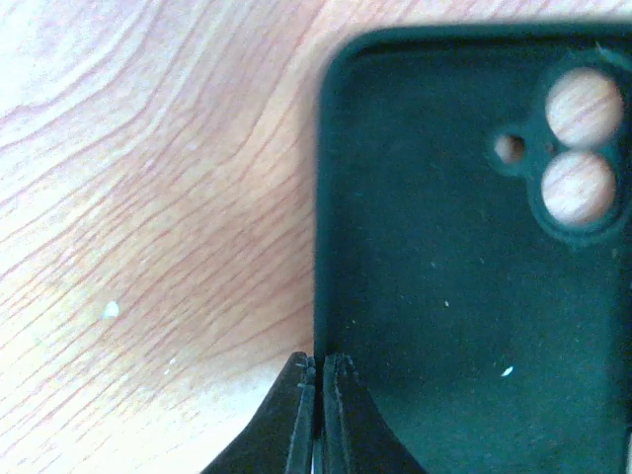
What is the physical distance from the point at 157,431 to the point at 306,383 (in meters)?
0.062

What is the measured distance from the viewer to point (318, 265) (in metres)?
0.098

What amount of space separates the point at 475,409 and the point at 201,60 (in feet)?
0.366

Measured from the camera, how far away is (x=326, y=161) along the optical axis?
9.5 centimetres

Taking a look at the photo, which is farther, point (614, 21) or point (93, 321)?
point (93, 321)

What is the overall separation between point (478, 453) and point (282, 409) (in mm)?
66

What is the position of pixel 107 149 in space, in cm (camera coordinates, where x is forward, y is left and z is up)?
(10.0, 5.4, 2.2)

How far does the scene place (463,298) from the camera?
3.72 inches

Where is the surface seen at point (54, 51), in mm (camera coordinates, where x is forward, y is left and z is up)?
(98, 67, 47)

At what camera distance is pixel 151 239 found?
10.2 centimetres

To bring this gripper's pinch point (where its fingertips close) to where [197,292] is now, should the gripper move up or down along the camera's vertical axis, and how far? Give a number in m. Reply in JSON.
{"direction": "up", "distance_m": 0.017}

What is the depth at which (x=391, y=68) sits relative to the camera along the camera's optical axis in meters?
0.090

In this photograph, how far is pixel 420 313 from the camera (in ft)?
0.315

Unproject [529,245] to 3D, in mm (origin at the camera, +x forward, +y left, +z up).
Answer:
(92, -51, -2)

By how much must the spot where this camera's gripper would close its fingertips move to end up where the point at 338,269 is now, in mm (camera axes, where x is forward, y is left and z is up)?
(1, -4, 24)

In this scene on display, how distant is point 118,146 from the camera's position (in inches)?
3.93

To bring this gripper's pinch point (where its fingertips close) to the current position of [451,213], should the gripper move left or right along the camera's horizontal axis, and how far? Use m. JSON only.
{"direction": "right", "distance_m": 0.031}

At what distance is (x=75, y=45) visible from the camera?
0.098 meters

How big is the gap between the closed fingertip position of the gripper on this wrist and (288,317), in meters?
0.015

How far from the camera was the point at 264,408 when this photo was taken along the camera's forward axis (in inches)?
2.53

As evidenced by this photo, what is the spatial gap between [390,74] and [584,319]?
76 millimetres

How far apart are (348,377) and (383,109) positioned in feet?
0.199

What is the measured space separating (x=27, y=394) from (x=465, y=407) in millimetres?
123
